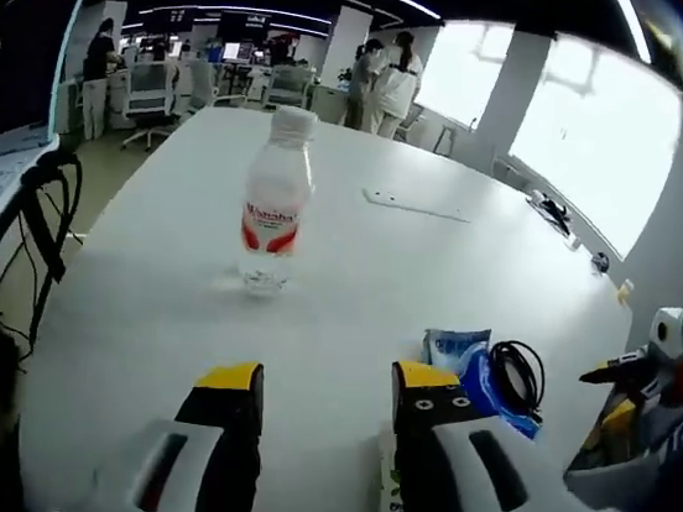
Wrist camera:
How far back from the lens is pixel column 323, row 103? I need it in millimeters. 2676 mm
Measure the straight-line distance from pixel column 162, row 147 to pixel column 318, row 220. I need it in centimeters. 39.5 cm
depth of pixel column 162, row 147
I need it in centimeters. 42.9 cm
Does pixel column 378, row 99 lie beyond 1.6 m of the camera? Yes
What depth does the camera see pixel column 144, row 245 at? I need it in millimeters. 242 mm
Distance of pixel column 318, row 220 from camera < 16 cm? No
